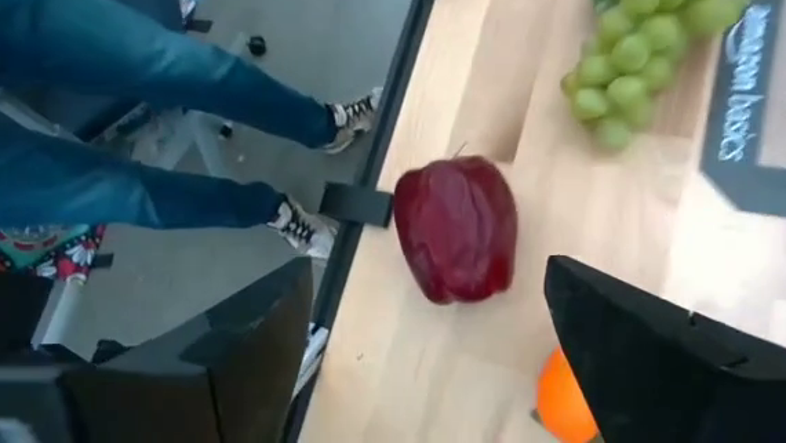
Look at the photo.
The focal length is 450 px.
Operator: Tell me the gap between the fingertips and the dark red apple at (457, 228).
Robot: 12.7 cm
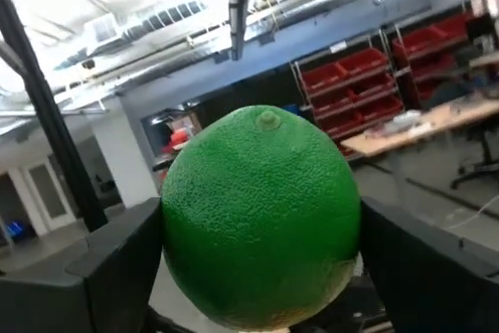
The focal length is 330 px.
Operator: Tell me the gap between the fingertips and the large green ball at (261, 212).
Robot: 2.4 cm
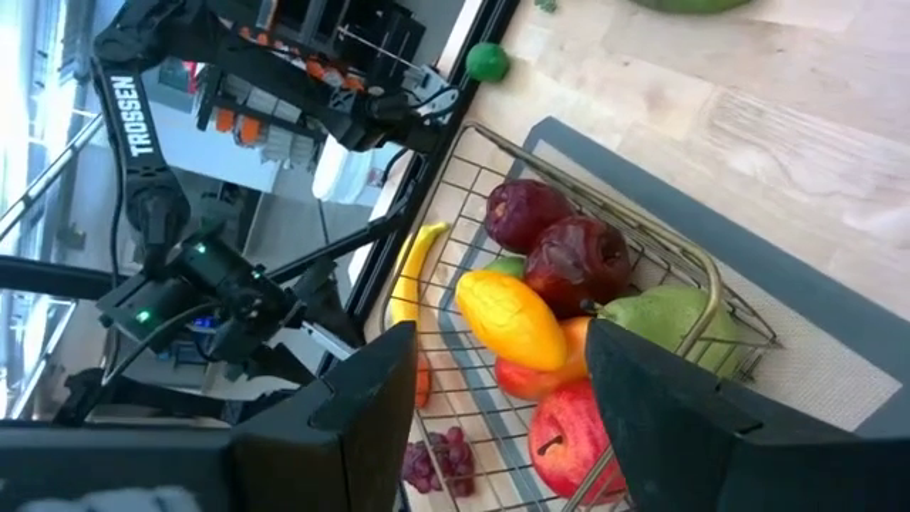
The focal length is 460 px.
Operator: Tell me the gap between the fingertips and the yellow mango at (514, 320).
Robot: 21.1 cm
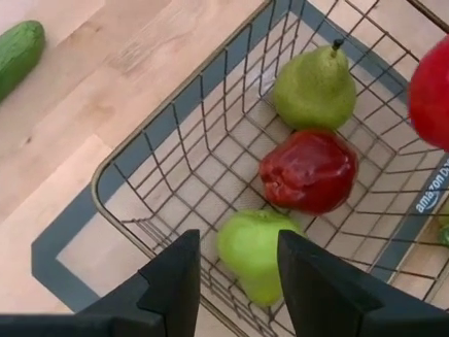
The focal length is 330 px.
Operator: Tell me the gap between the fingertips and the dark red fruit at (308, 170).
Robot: 18.4 cm
